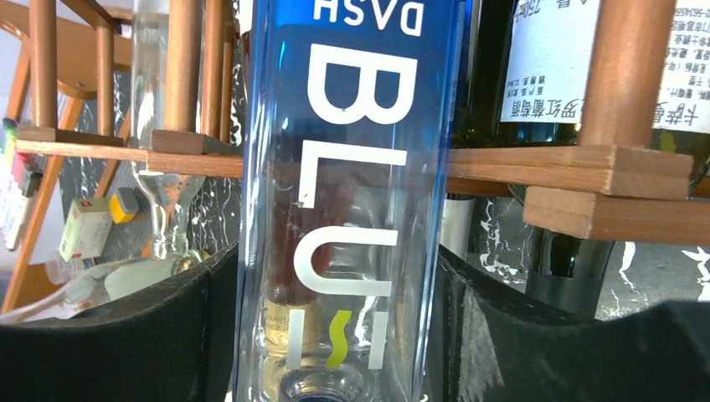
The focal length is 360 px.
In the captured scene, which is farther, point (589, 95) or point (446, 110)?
point (446, 110)

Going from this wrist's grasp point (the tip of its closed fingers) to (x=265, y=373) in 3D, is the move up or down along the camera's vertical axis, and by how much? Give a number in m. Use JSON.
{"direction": "down", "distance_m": 0.031}

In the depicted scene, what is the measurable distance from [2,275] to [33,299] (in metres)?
0.11

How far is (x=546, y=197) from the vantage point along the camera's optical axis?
7.7 cm

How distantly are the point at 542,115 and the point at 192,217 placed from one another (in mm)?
503

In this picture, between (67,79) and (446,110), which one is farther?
(67,79)

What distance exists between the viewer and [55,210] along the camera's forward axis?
0.71 meters

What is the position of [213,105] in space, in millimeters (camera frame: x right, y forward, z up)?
(-98, 250, 69)

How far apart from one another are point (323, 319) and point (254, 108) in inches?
2.33

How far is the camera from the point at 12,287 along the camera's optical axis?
49.1 centimetres

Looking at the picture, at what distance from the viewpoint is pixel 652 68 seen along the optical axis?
6.8 centimetres

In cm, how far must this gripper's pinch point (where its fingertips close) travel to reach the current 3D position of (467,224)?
14.4

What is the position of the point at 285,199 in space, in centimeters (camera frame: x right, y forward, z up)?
(-1.8, 9.5, 0.1)

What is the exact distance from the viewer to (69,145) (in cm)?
23.1

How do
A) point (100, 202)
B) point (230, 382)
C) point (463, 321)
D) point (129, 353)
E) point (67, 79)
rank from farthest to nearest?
1. point (100, 202)
2. point (67, 79)
3. point (230, 382)
4. point (463, 321)
5. point (129, 353)

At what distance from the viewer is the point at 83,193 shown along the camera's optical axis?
703 mm

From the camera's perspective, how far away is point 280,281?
9.8 centimetres

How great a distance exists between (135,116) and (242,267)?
0.24 meters

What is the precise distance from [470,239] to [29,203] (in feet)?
1.65

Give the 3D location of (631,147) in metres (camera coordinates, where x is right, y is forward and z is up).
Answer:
(0.050, 0.065, 0.010)

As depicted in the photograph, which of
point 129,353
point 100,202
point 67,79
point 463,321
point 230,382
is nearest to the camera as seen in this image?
point 129,353

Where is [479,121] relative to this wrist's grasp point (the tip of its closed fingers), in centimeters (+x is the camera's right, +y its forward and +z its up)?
(5.9, 0.1, 5.2)

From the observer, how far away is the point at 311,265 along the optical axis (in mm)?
98

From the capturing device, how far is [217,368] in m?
0.10

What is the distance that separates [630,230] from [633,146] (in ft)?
0.05

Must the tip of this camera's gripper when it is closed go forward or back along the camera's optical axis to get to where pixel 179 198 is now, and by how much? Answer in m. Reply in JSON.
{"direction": "forward", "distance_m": 0.154}

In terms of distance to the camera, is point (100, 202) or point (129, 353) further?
point (100, 202)
